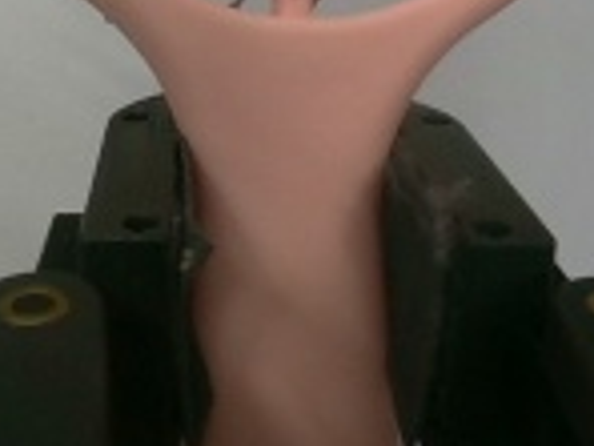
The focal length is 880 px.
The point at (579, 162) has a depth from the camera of 20.8 centimetres.
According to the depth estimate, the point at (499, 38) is 22.1 centimetres from the camera.
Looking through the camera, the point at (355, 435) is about 8.5 centimetres away.
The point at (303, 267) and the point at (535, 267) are 1.9 centimetres apart.
